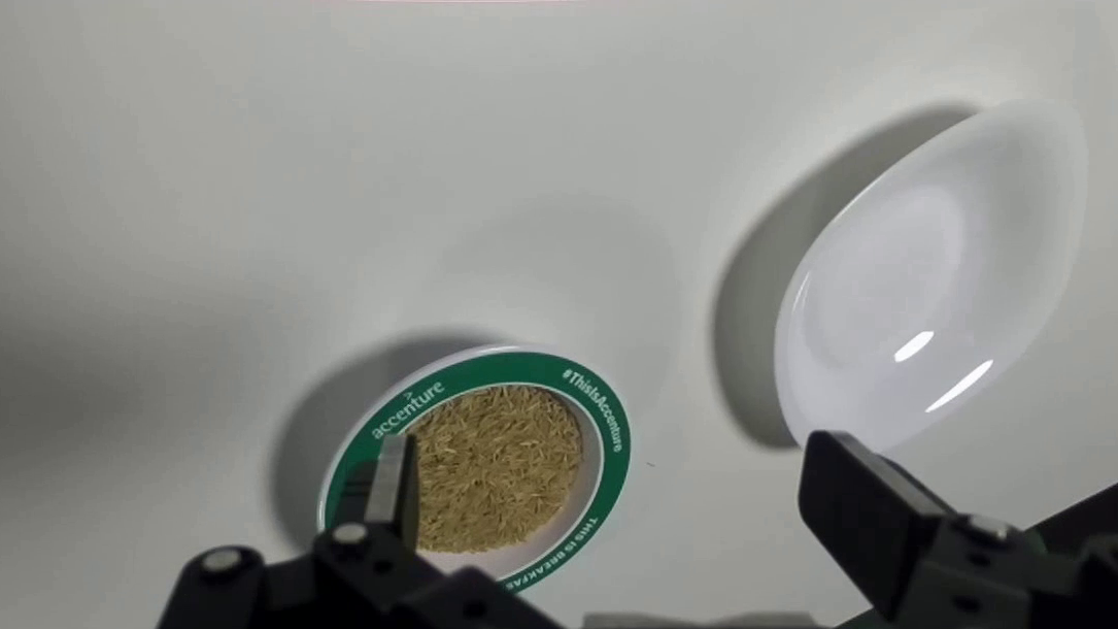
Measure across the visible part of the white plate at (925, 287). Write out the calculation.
True size ≈ 21.6 cm
Edge pixels: (783, 413), (1085, 147)
Size in the image = √((1085 - 783)² + (413 - 147)²) = 402 px
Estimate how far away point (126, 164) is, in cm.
26.9
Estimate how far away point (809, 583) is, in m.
0.592
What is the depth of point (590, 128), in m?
0.324
